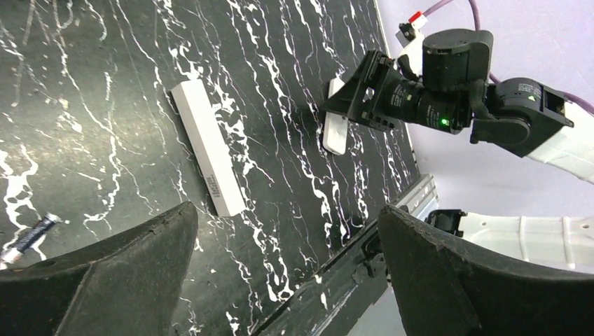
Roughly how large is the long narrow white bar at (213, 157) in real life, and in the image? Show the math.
Real size ~ 15.1 cm
Endpoints: (185, 81), (235, 214)
Apparent size = sqrt((235 - 185)**2 + (214 - 81)**2) = 142 px
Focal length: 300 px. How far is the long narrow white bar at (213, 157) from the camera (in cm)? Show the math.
Distance = focal length * real size / apparent size = 300 * 15.1 / 142 = 31.9 cm
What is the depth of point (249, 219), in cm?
38.5
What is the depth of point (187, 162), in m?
0.333
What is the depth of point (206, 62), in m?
0.363
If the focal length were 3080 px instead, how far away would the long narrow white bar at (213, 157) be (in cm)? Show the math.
Distance = focal length * real size / apparent size = 3080 * 15.1 / 142 = 327.5 cm
